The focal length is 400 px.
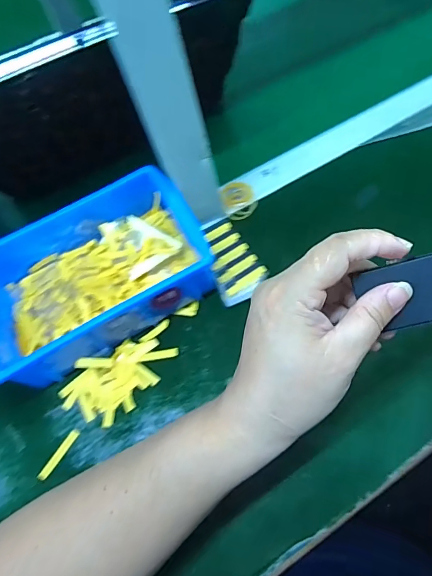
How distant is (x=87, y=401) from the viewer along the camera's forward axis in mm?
377

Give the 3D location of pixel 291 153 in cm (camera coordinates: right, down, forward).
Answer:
(9.5, -16.7, 47.6)

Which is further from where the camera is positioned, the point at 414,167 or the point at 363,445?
the point at 414,167

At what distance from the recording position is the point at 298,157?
0.468 meters

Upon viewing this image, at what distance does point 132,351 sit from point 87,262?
0.103m

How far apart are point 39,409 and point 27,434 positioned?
0.070 ft

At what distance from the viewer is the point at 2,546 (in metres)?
0.237

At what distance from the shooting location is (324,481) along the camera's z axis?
0.311 metres

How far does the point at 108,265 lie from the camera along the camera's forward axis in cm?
40.3

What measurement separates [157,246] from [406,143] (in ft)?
1.028

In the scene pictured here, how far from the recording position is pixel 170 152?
1.168 ft

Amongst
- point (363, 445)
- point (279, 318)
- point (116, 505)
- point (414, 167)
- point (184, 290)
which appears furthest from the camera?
point (414, 167)

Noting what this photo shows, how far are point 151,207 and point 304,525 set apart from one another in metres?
0.328

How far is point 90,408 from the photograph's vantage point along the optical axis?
37.3 cm

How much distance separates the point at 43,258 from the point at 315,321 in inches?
13.01

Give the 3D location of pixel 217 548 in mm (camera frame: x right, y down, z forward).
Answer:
(4, 189, 302)

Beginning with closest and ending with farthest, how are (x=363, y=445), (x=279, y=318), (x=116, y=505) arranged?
(x=279, y=318)
(x=116, y=505)
(x=363, y=445)

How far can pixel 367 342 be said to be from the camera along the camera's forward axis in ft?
0.620

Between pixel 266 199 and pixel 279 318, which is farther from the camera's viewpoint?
pixel 266 199

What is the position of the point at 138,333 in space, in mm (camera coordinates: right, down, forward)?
(-70, 42, 396)

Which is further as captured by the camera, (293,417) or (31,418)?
(31,418)

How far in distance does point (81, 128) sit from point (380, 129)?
1.134ft

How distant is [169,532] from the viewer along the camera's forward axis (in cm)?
21.5
